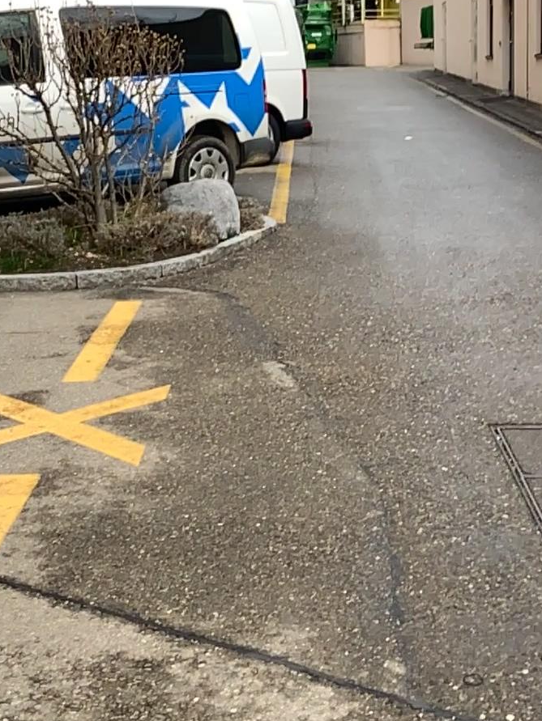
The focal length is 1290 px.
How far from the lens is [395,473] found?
440cm

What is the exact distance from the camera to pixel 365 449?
15.2ft

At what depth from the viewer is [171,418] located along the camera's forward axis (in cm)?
498

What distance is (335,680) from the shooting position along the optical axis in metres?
3.06

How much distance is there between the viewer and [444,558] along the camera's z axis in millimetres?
3731

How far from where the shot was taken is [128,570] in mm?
3689
